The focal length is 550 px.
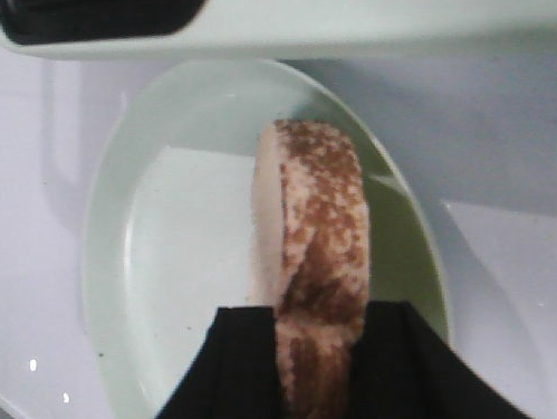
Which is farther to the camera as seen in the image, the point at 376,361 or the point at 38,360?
the point at 38,360

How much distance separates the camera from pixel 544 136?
14.7cm

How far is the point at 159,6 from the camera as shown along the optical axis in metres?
0.16

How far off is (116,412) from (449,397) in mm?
198

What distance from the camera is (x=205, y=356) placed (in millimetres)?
109

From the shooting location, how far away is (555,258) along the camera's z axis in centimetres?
14.8

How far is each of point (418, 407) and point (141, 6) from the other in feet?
0.43

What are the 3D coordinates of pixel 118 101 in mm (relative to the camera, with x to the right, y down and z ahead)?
(-79, -54, 278)

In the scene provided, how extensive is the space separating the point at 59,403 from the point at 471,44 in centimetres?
32.0

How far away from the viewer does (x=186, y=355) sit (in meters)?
0.25

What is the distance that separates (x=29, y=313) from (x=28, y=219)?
0.06 metres

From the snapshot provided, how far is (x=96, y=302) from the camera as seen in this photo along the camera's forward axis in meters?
0.26

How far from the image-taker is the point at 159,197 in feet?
0.83

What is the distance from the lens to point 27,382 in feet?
1.18

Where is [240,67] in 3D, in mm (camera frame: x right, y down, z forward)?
(-13, -48, 184)

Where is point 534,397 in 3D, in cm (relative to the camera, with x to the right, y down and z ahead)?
(7.2, 5.3, 15.4)

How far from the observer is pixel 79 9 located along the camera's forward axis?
18.5 centimetres

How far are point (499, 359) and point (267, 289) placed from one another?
0.253 ft

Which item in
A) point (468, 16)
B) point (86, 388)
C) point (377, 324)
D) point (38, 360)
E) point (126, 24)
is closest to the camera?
point (468, 16)

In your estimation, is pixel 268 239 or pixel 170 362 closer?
pixel 268 239

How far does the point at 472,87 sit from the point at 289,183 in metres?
0.08

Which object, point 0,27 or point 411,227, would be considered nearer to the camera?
point 411,227

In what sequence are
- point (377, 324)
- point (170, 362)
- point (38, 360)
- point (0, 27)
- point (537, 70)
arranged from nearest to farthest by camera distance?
1. point (377, 324)
2. point (537, 70)
3. point (0, 27)
4. point (170, 362)
5. point (38, 360)
